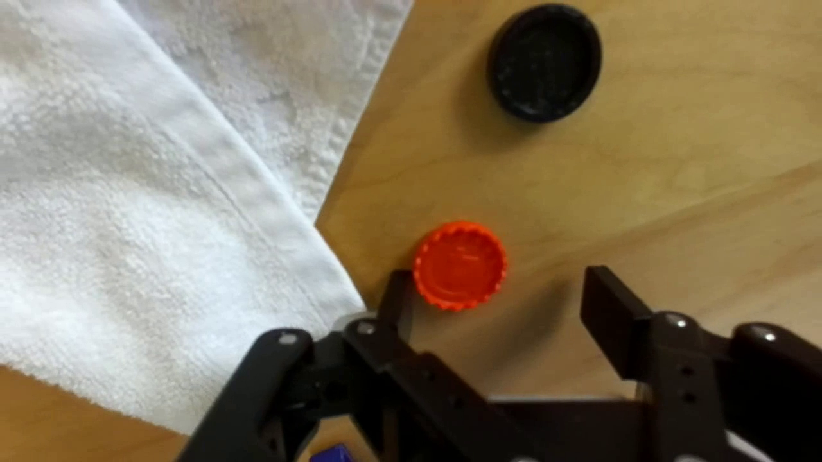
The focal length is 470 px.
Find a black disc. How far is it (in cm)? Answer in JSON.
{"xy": [545, 63], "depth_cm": 13.0}
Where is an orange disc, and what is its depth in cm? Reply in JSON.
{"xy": [460, 266], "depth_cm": 15.6}
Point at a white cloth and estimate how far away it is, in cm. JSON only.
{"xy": [161, 225], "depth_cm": 12.8}
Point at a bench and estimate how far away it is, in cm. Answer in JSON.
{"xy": [706, 129], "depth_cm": 15.0}
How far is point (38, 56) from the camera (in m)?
0.10
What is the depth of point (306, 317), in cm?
14.5
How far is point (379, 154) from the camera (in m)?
0.14
